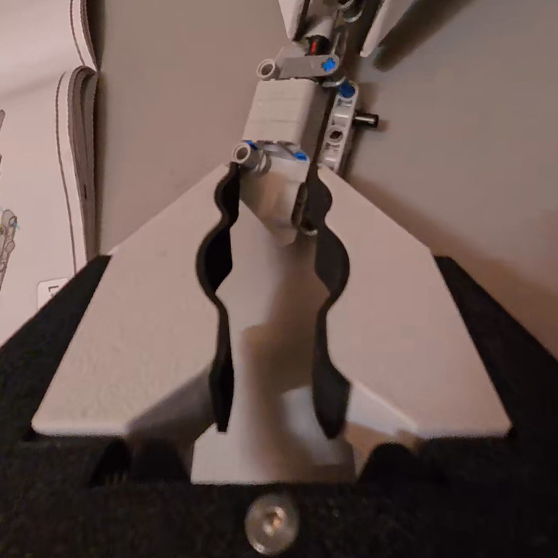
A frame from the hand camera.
<question>Estimate the camera's range to the spot at (136,145). No need to be exact.</question>
<answer>I'd estimate 0.19 metres.</answer>
<question>Is the spot at (105,237) nearer the camera than the spot at (11,410) is?</question>
<answer>No</answer>
<question>please estimate depth for the spot at (481,389)
No need to be exact.</question>
<answer>Around 0.07 metres.</answer>
